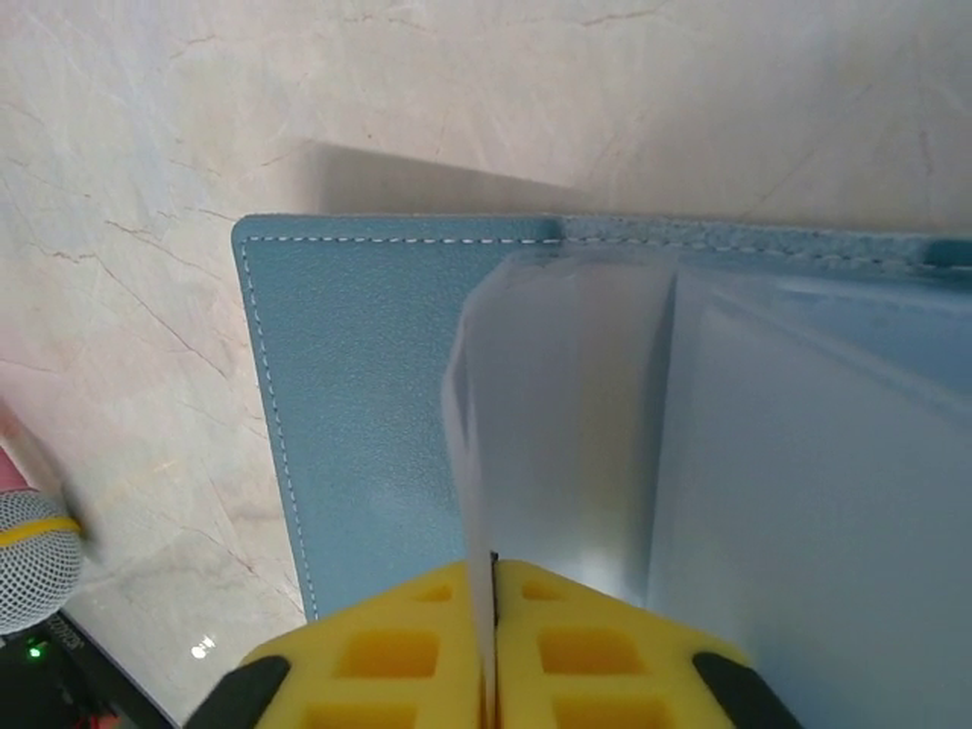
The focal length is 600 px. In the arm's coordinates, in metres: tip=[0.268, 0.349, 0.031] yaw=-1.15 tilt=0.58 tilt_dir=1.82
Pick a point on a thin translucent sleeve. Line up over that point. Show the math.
Thin translucent sleeve: at (562, 395)
Spot straight below the gripper: (514, 562)
Gap right in the picture ≈ 0.005 m
Gap up in the picture ≈ 0.028 m
Picture right, in the arm's axes = (cos(yaw), sin(yaw)) = (cos(-1.15), sin(-1.15)) = (0.408, -0.913)
Picture up, in the arm's axes = (-sin(yaw), cos(yaw)) = (0.913, 0.408)
Move = gap right × picture right + gap up × picture up = 0.005 × (0.408, -0.913) + 0.028 × (0.913, 0.408) = (0.028, 0.007) m
Goal = tip + move = (0.268, 0.349) + (0.028, 0.007) = (0.296, 0.356) m
Distance to move = √(0.028² + 0.007²) = 0.029 m
Lined up before moving (within 0.02 m)? 0.029 ≥ 0.02, so no
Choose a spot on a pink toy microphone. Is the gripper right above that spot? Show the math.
Pink toy microphone: at (31, 555)
Spot straight below the gripper: (514, 562)
Gap right in the picture ≈ -0.217 m
Gap up in the picture ≈ -0.085 m
Picture right, in the arm's axes = (cos(yaw), sin(yaw)) = (cos(-1.15), sin(-1.15)) = (0.408, -0.913)
Picture up, in the arm's axes = (-sin(yaw), cos(yaw)) = (0.913, 0.408)
Move = gap right × picture right + gap up × picture up = -0.217 × (0.408, -0.913) + (-0.085) × (0.913, 0.408) = (-0.166, 0.163) m
Goal = tip + move = (0.268, 0.349) + (-0.166, 0.163) = (0.102, 0.512) m
Distance to move = √((-0.166)² + 0.163²) = 0.233 m
Lined up (within 0.02 m)? 0.233 ≥ 0.02, so no
